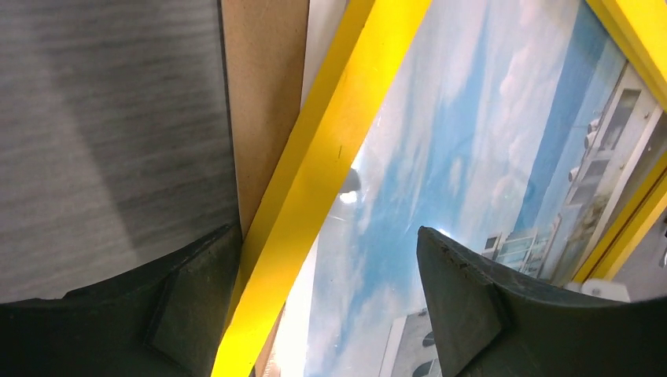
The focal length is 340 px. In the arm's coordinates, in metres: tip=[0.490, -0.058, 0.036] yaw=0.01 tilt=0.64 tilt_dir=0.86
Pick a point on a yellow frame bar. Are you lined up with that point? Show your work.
Yellow frame bar: pixel (381, 23)
Spot straight below the gripper: (316, 218)
Error right in the picture ~ 0.015 m
Error up in the picture ~ 0.082 m
Picture right, in the arm's axes = (cos(yaw), sin(yaw)) = (cos(0.01), sin(0.01)) = (1.000, 0.010)
Picture up, in the arm's axes = (-sin(yaw), cos(yaw)) = (-0.010, 1.000)
Move = error right * picture right + error up * picture up = 0.015 * (1.000, 0.010) + 0.082 * (-0.010, 1.000) = (0.014, 0.082) m
Goal = tip + move = (0.490, -0.058) + (0.014, 0.082) = (0.504, 0.024) m
Length of the move = sqrt(0.014**2 + 0.082**2) = 0.083 m
Lined up (within 0.02 m)? 0.083 >= 0.02, so no
